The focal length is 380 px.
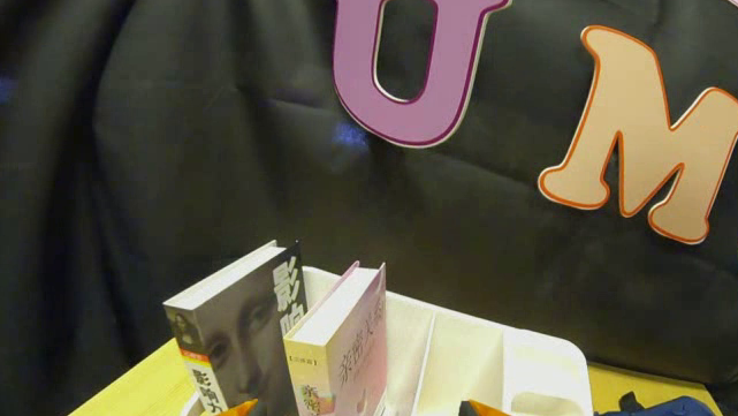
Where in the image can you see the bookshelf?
[473,384]

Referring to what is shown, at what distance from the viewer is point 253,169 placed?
0.56 m

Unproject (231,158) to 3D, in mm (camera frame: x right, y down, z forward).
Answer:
(-214, -93, 550)

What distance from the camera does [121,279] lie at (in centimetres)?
58.2

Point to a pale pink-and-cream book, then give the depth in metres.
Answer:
[344,372], 0.235 metres

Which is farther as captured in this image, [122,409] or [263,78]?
[263,78]

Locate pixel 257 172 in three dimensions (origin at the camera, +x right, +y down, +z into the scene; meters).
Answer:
(-0.176, -0.067, 0.566)

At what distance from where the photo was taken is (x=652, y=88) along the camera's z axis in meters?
0.37

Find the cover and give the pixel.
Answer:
(229, 339)

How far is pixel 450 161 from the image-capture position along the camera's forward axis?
50.3cm

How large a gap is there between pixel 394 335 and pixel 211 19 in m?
0.56

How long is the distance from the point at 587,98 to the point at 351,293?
0.41m

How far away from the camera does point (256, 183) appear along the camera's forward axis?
1.878 ft

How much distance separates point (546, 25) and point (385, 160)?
320 mm

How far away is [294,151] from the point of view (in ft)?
1.82

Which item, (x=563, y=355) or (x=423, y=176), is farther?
(x=423, y=176)

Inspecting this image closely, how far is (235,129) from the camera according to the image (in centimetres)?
53.5

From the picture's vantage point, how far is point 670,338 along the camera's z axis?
1.577 feet

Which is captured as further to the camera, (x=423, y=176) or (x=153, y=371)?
(x=423, y=176)

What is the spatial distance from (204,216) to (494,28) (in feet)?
1.79
